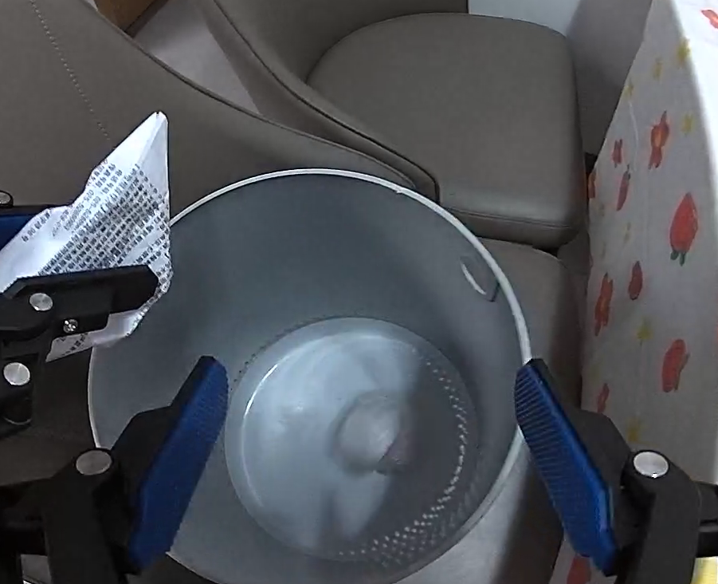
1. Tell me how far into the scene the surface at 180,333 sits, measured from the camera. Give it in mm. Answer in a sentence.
It's 314 millimeters away.
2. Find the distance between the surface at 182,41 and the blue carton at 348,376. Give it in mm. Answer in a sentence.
I can't see the blue carton here.
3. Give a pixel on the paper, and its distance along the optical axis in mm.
116,215, 145 millimeters
